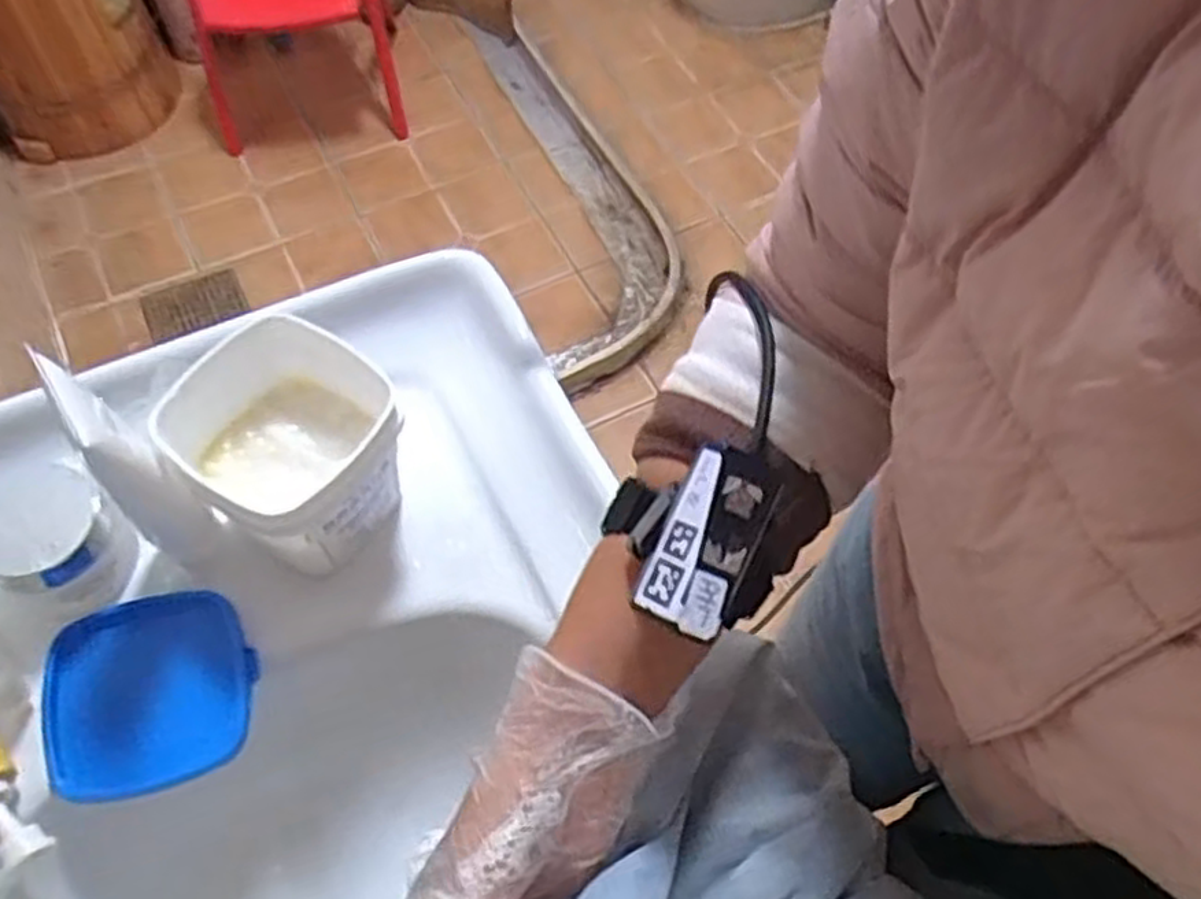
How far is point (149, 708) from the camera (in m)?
0.449
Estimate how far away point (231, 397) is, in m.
0.429
